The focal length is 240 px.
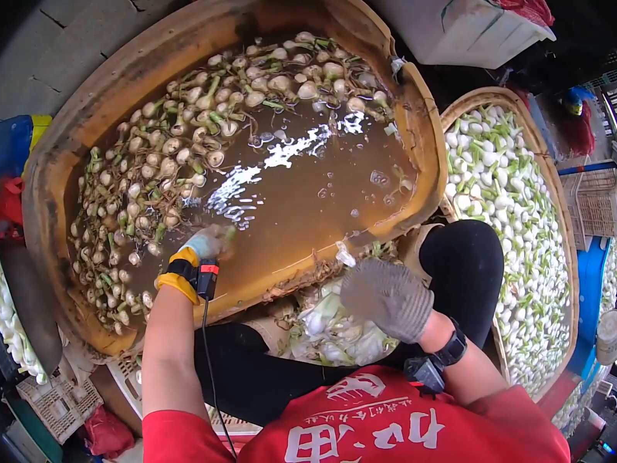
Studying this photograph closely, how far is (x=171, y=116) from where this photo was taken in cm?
52.8

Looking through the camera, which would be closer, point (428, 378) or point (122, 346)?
point (428, 378)

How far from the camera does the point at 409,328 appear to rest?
0.233m

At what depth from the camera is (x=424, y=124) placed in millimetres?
460

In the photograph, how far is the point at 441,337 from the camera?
0.232 metres

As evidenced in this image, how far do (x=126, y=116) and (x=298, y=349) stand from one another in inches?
35.62

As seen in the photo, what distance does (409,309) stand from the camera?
233 millimetres

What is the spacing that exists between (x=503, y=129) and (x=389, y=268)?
707mm

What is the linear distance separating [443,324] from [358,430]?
161 millimetres

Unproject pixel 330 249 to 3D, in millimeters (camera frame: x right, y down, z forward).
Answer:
(47, 40, 523)

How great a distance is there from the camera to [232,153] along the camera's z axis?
537 mm

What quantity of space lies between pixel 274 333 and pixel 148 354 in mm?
358

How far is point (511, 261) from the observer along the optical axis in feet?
1.838

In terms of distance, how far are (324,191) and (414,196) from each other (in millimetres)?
219

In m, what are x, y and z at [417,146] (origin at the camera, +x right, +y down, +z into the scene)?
(0.254, -0.204, 0.495)

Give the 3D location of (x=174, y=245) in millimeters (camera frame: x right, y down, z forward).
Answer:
(-341, 32, 536)

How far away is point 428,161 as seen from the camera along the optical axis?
0.489 m

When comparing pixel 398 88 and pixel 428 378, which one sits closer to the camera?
pixel 428 378

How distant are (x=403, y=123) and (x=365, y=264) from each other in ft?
1.337

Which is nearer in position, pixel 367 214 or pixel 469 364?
pixel 469 364

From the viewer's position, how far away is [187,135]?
21.16 inches
